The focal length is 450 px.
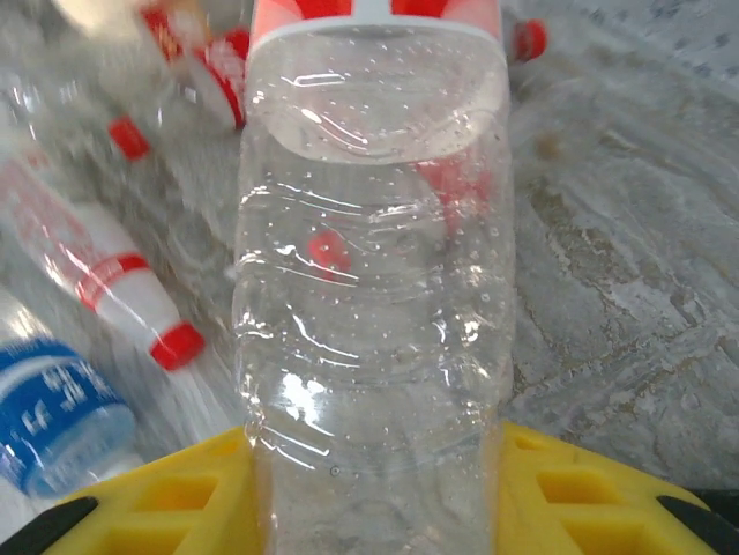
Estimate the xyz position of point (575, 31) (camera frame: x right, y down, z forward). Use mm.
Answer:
(200, -241, 437)

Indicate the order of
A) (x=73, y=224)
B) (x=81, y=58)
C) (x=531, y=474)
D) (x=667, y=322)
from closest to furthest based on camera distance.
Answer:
(x=531, y=474) < (x=73, y=224) < (x=667, y=322) < (x=81, y=58)

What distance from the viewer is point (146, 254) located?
0.333 m

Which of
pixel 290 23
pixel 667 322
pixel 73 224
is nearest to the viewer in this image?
pixel 290 23

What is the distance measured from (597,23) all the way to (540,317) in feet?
1.072

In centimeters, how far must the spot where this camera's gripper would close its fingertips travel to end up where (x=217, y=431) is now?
22.0

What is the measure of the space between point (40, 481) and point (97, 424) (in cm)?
3.4

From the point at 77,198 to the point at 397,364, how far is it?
30.1 cm

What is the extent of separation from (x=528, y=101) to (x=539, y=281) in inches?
6.92

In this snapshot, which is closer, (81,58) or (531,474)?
(531,474)

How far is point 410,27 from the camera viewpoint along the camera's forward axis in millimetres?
90

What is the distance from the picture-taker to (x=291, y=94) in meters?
0.095

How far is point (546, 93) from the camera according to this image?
40.2 centimetres

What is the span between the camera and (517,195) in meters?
0.356

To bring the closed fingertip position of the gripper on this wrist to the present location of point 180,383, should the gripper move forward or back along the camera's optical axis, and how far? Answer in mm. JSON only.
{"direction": "forward", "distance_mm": 200}

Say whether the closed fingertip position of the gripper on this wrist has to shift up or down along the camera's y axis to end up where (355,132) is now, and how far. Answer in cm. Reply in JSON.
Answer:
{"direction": "up", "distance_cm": 6.4}

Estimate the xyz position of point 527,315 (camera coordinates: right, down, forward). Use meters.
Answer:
(0.109, 0.026, 0.315)

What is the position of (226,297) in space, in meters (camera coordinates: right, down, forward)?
(-0.102, 0.014, 0.319)

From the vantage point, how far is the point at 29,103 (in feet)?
1.290

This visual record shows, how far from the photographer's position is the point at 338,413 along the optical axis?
0.078m

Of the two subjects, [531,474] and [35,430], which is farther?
[35,430]

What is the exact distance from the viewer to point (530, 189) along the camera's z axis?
0.359 m

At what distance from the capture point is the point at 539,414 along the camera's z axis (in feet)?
0.940

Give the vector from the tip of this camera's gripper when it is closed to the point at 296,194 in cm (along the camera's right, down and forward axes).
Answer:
(-1.7, -5.3, 0.0)

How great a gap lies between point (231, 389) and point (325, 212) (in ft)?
0.768

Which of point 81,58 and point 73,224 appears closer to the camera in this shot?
point 73,224

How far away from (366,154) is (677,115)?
1.394 feet
